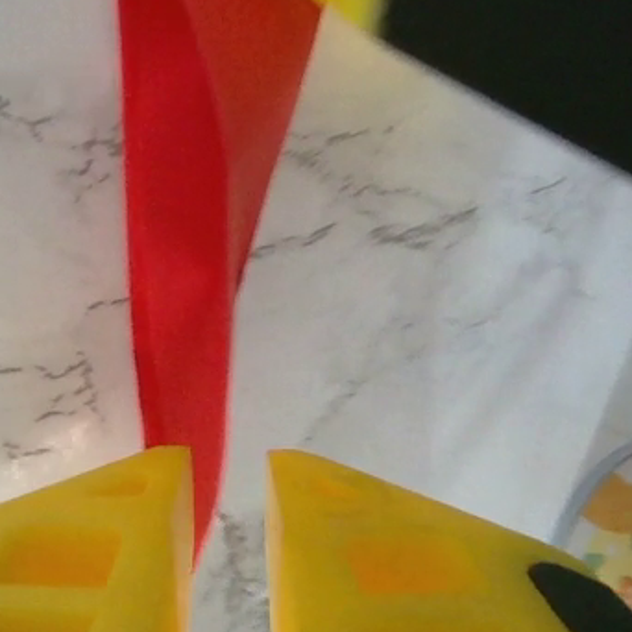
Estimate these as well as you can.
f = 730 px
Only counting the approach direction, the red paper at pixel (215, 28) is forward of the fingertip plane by 0.041 metres.
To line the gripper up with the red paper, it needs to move 0.003 metres to the left.
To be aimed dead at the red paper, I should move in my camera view up.
